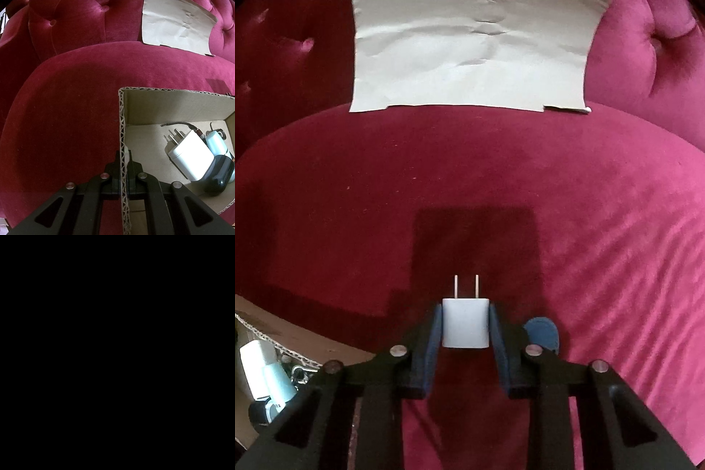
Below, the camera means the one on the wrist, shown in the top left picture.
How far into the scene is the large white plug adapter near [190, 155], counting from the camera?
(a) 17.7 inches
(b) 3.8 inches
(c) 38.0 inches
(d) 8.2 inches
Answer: b
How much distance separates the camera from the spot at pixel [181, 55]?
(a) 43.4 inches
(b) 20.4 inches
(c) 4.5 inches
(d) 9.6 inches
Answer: d
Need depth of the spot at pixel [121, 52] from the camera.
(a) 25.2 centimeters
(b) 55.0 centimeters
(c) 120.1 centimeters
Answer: a
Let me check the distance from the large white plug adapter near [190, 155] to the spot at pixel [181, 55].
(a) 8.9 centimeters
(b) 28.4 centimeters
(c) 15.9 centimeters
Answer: b
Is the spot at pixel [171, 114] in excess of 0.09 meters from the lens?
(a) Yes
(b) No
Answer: a
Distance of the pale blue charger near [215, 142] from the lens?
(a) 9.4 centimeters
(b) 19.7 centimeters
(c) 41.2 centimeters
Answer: a
